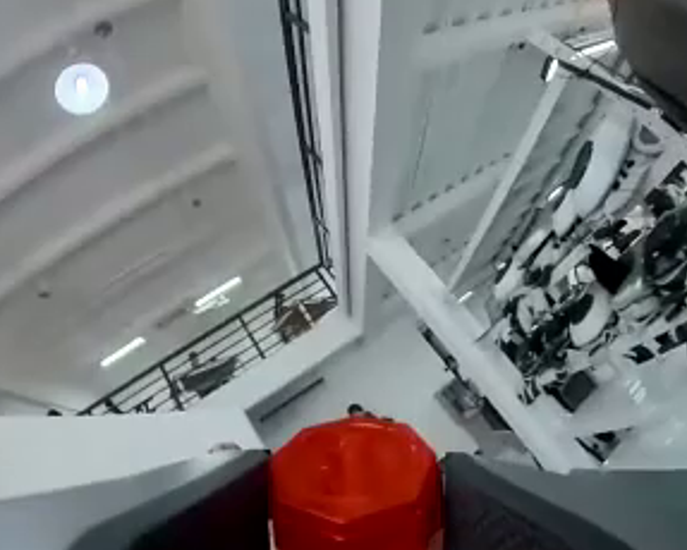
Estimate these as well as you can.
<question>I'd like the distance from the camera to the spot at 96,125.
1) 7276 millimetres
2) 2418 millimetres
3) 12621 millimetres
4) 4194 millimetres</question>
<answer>4) 4194 millimetres</answer>
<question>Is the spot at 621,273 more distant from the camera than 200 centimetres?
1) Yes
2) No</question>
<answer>2) No</answer>
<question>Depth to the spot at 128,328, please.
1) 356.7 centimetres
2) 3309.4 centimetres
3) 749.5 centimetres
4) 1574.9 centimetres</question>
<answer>3) 749.5 centimetres</answer>
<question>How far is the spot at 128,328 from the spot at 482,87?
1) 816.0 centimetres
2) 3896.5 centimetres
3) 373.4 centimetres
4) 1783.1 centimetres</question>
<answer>1) 816.0 centimetres</answer>
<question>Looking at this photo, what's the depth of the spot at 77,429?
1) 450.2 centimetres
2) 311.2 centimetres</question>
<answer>2) 311.2 centimetres</answer>
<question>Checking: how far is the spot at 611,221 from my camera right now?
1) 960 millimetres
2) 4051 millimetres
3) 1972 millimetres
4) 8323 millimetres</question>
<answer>1) 960 millimetres</answer>
